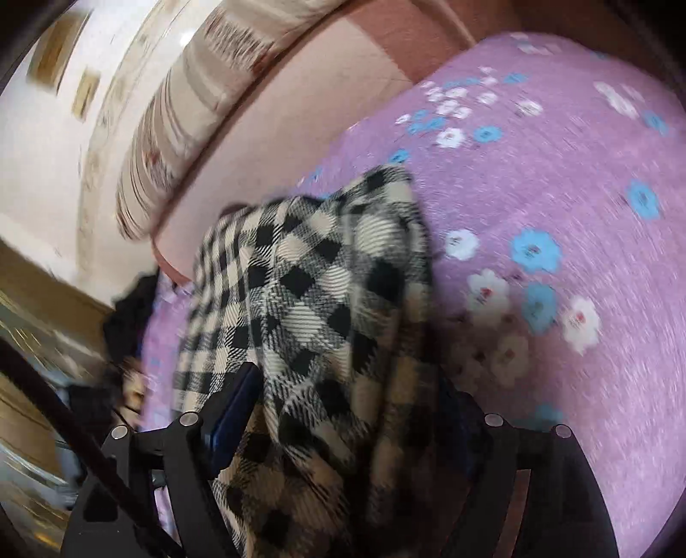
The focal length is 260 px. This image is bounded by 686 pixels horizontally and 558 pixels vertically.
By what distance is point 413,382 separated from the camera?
10.1cm

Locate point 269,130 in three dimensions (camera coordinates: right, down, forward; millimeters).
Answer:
(-111, -262, 349)

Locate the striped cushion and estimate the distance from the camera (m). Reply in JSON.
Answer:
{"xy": [193, 107], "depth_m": 0.308}

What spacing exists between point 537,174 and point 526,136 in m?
0.04

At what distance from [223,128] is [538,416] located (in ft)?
1.66

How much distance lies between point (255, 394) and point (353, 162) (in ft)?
0.85

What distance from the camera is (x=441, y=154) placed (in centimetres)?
17.1

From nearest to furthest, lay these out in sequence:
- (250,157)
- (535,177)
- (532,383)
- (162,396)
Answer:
(532,383) < (535,177) < (250,157) < (162,396)

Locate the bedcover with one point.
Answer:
(557, 193)

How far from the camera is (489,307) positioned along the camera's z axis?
10.8cm

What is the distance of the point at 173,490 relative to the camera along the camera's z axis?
0.136 feet

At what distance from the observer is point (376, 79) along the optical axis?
0.932 feet

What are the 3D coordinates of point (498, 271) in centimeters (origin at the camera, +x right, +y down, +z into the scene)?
(7.7, -1.2, 11.1)

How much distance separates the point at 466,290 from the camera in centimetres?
12.0

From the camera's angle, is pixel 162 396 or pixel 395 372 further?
pixel 162 396

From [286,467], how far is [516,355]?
10.3cm

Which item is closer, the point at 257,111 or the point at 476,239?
the point at 476,239

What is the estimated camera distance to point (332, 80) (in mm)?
290

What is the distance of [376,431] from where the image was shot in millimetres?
93
